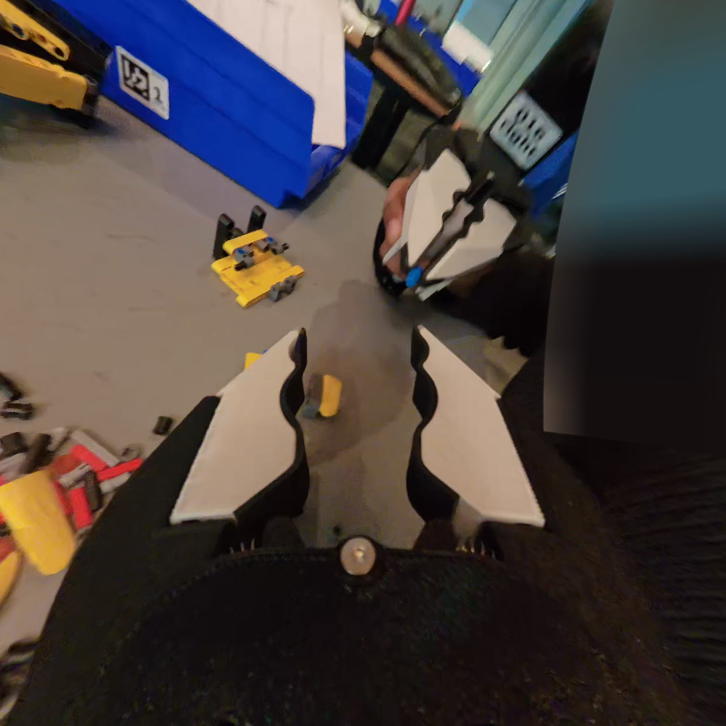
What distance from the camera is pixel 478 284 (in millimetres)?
331

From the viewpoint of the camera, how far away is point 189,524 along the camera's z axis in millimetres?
61

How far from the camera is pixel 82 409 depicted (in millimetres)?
146

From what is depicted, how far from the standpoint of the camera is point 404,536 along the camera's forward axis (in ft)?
0.624

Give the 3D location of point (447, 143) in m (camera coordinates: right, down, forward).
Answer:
(0.053, -0.139, 0.193)

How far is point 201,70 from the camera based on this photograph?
0.761 feet

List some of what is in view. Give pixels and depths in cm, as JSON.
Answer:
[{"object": "blue bin", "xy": [220, 98], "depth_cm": 24.3}, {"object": "blue pin", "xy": [411, 276], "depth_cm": 14.0}, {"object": "grey table", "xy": [118, 322], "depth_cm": 17.5}]

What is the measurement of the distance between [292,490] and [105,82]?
38.3 cm

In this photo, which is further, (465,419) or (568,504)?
(465,419)

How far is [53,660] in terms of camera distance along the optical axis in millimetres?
44

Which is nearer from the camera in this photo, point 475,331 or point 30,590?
point 30,590

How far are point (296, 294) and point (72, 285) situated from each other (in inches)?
5.43

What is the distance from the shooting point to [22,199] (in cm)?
18.4

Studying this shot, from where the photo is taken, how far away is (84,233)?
0.632ft

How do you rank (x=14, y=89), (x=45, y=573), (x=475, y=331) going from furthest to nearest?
(x=475, y=331)
(x=14, y=89)
(x=45, y=573)

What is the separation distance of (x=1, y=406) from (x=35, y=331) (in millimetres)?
42

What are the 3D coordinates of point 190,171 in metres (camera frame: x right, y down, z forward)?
(-0.154, -0.170, 0.271)

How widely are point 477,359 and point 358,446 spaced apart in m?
0.194
